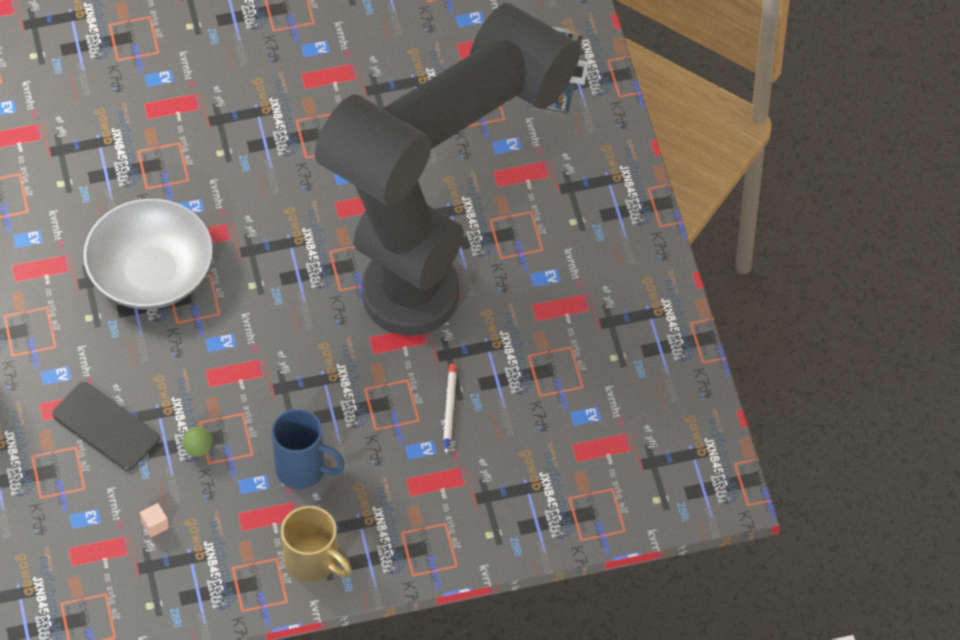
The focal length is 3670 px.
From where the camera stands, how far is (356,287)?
5387 millimetres

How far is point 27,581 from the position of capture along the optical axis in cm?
512.9

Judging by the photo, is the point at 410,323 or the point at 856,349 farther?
the point at 856,349

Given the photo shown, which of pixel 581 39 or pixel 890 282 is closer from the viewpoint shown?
pixel 581 39

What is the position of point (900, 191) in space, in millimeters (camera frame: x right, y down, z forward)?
(754, -231, 6578)

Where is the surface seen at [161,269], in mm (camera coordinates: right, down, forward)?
(-469, -74, 5399)

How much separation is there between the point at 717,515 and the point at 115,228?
3.259ft

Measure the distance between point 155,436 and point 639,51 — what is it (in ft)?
4.39

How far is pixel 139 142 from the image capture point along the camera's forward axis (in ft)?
18.13

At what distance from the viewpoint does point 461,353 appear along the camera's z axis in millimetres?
5326

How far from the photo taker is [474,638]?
610.4cm

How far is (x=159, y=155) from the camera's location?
5512mm

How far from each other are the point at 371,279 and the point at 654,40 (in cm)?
155.3

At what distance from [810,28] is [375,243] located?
178.7 centimetres

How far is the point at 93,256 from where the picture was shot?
538.3 cm

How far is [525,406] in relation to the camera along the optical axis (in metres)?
5.28

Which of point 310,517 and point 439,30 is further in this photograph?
point 439,30
